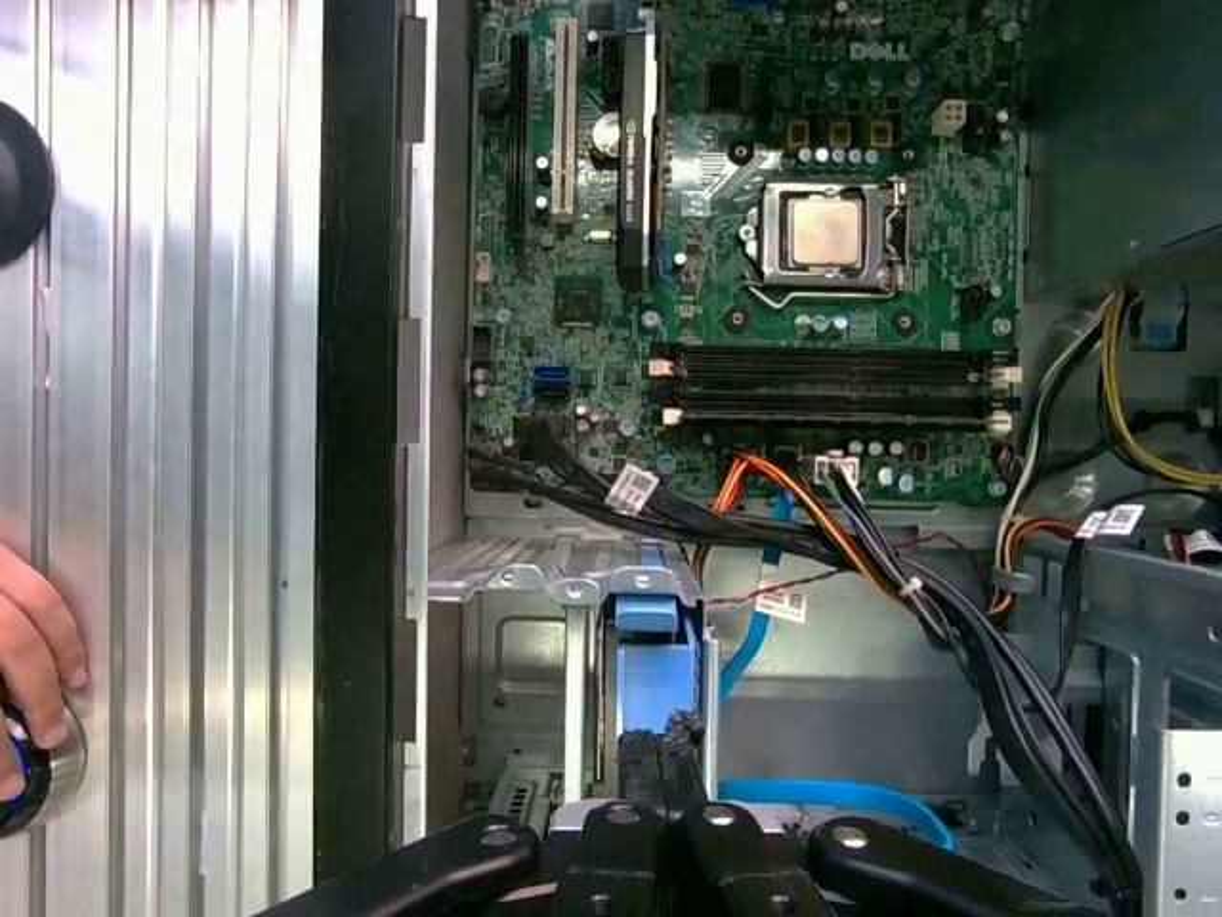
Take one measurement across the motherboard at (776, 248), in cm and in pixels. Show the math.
Physical size ≈ 24.4 cm
Opposite edges: (475, 244), (1021, 253)
Size in the image = √((1021 - 475)² + (253 - 244)²) = 546 px
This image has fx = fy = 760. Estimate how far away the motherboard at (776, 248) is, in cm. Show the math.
Distance from the camera = focal length · physical size / size in the image = 760 · 24.4 / 546 = 34.0 cm
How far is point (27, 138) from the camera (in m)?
0.358
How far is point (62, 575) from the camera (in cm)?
36.6
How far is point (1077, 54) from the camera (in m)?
0.305
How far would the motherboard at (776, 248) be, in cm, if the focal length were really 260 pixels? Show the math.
Distance from the camera = focal length · physical size / size in the image = 260 · 24.4 / 546 = 11.6 cm
